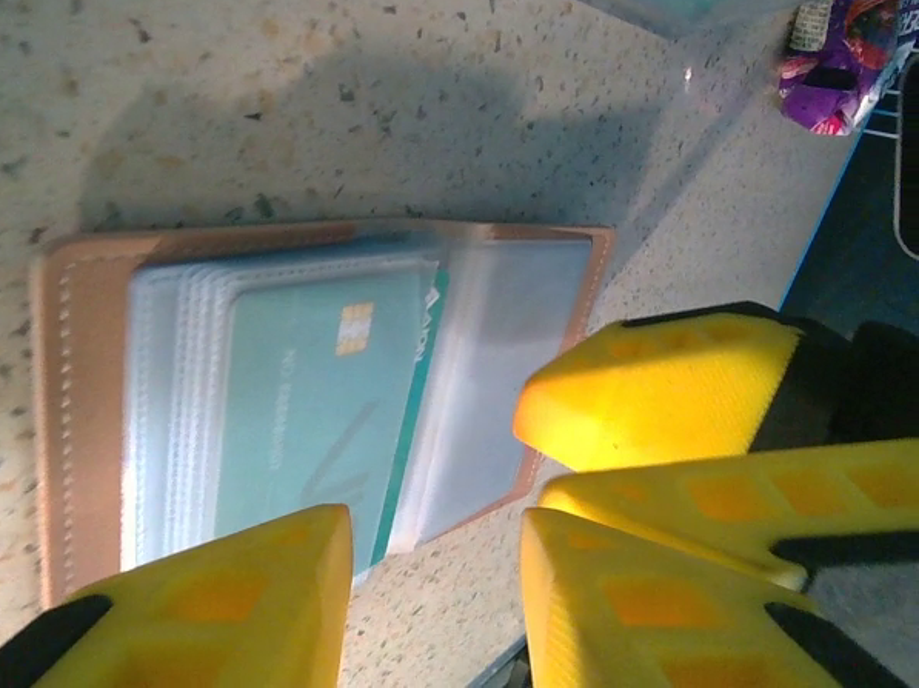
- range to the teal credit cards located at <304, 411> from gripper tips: 1.5 in
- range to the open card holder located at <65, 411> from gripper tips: 2.3 in
